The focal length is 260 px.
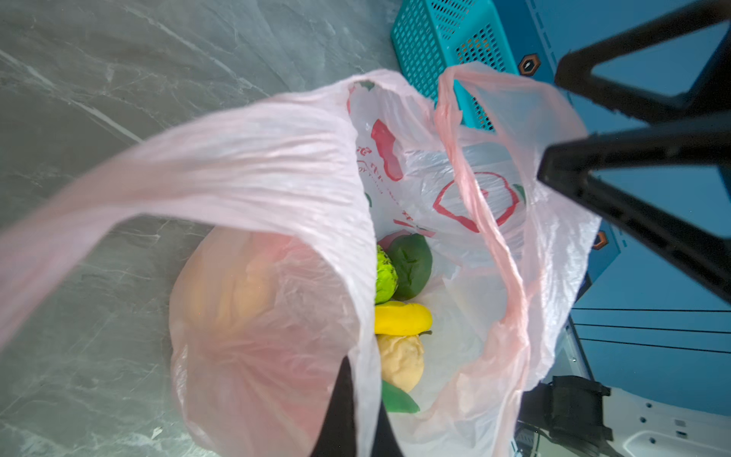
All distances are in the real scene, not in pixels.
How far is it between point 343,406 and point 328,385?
0.071 m

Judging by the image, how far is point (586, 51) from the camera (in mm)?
134

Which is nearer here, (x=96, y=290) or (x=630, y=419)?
(x=96, y=290)

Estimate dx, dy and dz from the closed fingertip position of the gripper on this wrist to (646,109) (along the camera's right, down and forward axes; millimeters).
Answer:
(155, -108, 42)

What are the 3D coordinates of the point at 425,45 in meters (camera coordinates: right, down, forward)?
(0.113, -0.272, 0.421)

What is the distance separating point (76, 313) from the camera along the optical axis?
8.00 inches

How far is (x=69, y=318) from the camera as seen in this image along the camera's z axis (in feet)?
0.658

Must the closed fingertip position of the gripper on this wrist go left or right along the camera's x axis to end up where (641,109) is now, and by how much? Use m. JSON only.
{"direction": "right", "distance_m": 0.154}

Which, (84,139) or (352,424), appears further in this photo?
(84,139)

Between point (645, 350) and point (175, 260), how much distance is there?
865mm

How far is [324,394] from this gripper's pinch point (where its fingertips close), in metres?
0.054

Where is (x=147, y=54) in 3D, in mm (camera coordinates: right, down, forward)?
(-219, -166, 269)

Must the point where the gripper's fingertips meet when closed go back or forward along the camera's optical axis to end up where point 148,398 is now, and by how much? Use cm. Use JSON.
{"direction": "forward", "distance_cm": 12.1}

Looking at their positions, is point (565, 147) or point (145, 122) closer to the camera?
point (565, 147)

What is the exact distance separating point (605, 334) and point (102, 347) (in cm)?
87.8

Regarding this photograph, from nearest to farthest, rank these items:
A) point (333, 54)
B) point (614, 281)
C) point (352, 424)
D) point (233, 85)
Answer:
point (352, 424)
point (233, 85)
point (333, 54)
point (614, 281)

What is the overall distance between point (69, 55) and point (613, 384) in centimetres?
105.8

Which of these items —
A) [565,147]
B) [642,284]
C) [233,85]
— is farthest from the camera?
[642,284]

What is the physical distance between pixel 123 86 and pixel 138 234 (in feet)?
0.457

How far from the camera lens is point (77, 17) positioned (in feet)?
0.798

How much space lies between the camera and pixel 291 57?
0.365 metres

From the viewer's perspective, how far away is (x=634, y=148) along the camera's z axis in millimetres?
80

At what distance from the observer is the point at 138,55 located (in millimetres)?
264

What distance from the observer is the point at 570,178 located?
9.6cm

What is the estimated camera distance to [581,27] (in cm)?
50.8

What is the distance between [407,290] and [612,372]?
0.654m

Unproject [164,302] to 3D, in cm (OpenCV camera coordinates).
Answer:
(-17.5, 6.8, 23.3)
